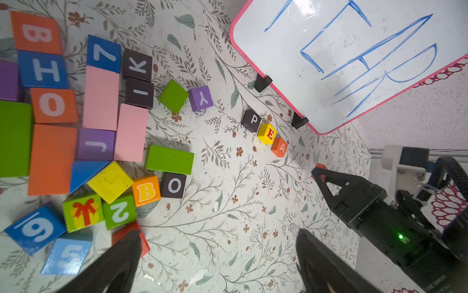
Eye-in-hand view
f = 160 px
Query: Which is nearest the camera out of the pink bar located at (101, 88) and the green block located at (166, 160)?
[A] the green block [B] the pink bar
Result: [B] the pink bar
